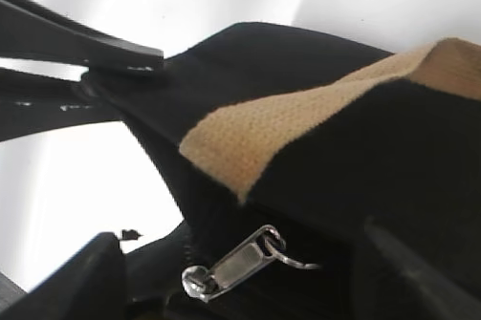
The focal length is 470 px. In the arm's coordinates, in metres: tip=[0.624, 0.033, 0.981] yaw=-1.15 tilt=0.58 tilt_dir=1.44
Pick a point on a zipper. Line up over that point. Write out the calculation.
Zipper: pixel (264, 248)
Going straight down, the gripper lands at: (258, 255)
Error right in the picture ≈ 0.000 m
Error up in the picture ≈ 0.002 m
Picture right, in the arm's axes = (cos(yaw), sin(yaw)) = (cos(-1.15), sin(-1.15)) = (0.408, -0.913)
Picture up, in the arm's axes = (-sin(yaw), cos(yaw)) = (0.913, 0.408)
Move = error right × picture right + error up × picture up = 0.000 × (0.408, -0.913) + 0.002 × (0.913, 0.408) = (0.002, 0.001) m
Goal = tip + move = (0.624, 0.033) + (0.002, 0.001) = (0.626, 0.034) m
Distance to move = √(0.002² + 0.001²) = 0.002 m
Lined up before the move (within 0.02 m)? 0.002 < 0.02, so yes
